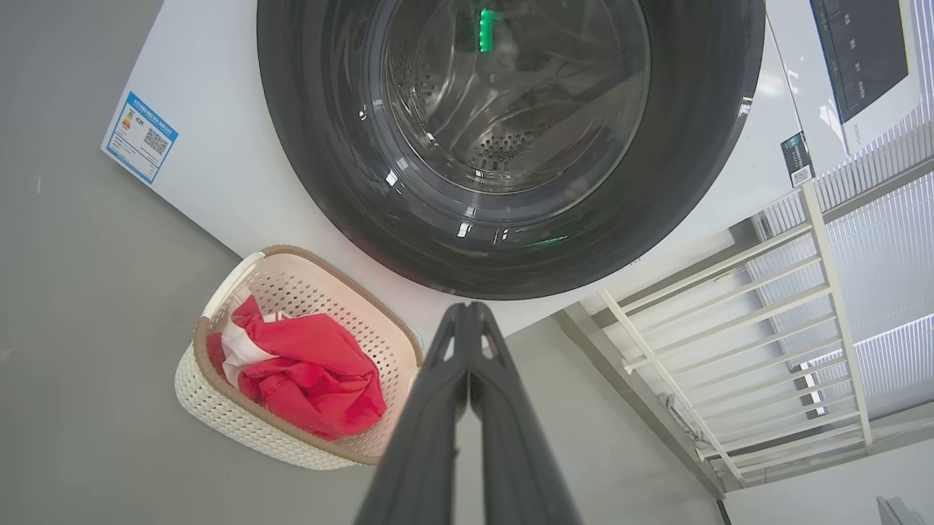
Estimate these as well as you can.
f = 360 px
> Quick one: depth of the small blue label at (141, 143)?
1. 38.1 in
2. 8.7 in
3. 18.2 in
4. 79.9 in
3
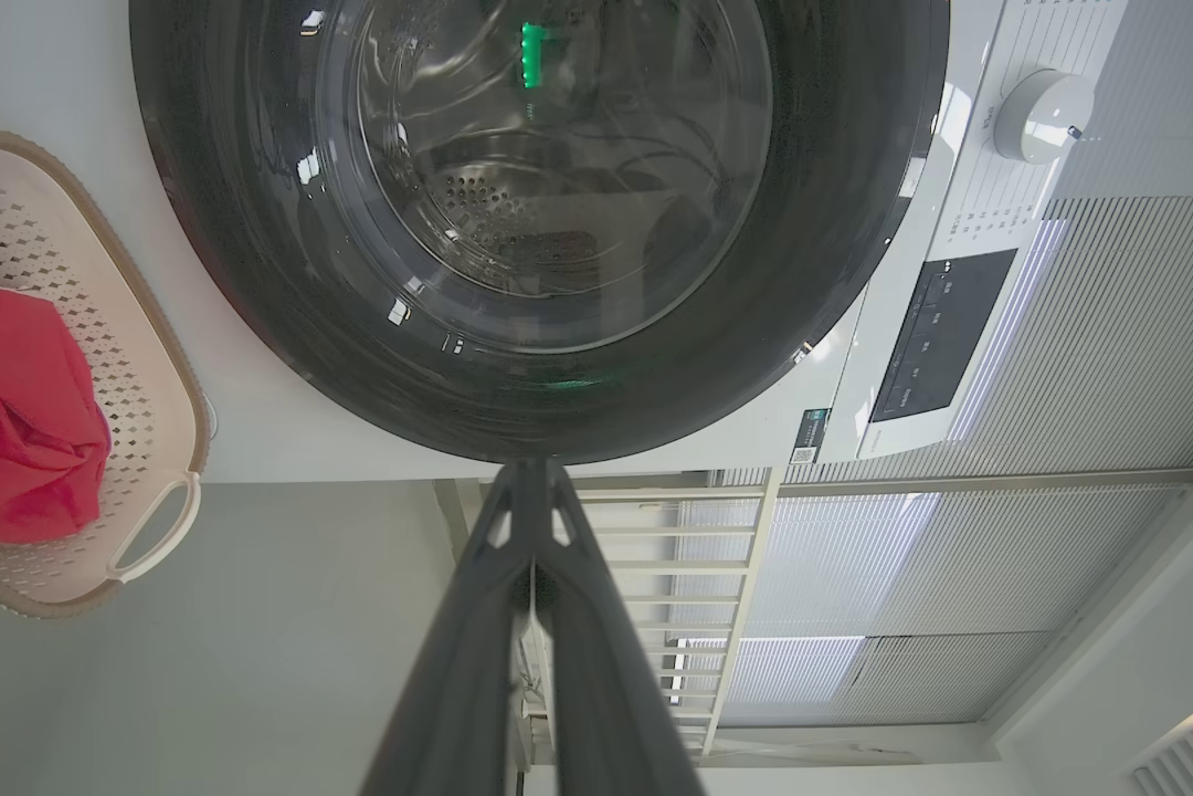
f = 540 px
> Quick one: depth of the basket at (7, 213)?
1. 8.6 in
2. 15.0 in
2
